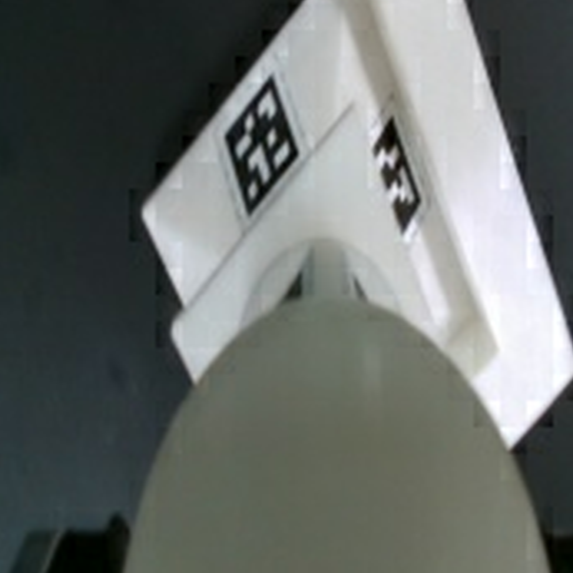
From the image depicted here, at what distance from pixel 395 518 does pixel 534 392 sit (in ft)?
0.41

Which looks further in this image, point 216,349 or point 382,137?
point 382,137

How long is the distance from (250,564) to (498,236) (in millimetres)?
123

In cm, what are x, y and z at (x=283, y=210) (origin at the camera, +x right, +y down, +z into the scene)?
(-0.1, -1.0, 12.7)

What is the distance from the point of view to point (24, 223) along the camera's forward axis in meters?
0.19

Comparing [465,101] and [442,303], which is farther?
[442,303]

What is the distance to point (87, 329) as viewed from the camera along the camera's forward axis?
0.20 metres

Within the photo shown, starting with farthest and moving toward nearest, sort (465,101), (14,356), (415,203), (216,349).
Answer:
(14,356), (415,203), (465,101), (216,349)

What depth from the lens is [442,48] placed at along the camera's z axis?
0.15m

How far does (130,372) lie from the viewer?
0.20 metres

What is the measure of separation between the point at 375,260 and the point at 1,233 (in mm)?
139

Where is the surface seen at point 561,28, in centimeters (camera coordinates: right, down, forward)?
(9.4, -5.0, 17.9)

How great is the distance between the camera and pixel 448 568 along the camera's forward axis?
0.207 feet

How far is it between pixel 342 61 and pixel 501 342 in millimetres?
72

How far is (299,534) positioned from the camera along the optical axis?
0.212 ft

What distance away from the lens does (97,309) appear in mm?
196

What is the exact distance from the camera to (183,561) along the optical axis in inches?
2.57

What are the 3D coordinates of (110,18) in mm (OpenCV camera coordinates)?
(-59, -51, 178)

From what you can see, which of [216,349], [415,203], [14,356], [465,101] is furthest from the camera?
[14,356]

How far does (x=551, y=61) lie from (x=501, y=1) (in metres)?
0.02

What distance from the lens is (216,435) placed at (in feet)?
0.23

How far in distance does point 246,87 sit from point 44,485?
4.76 inches
